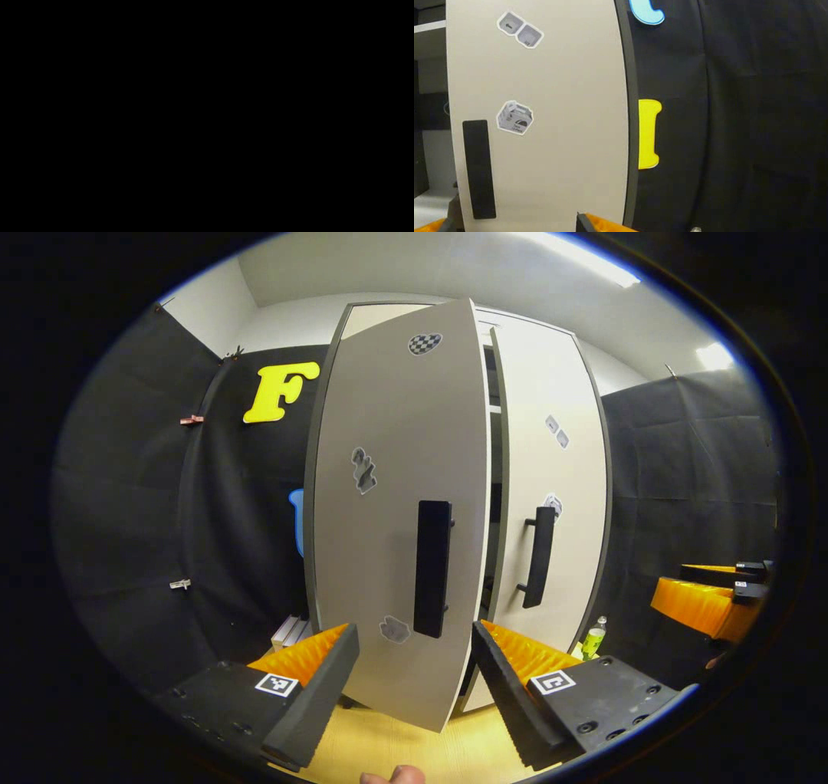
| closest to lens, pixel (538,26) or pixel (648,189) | pixel (538,26) |
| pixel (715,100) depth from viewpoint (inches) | 46 |
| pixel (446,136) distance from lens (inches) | 23 |
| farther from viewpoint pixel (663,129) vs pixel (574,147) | pixel (663,129) |
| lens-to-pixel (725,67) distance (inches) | 44 |
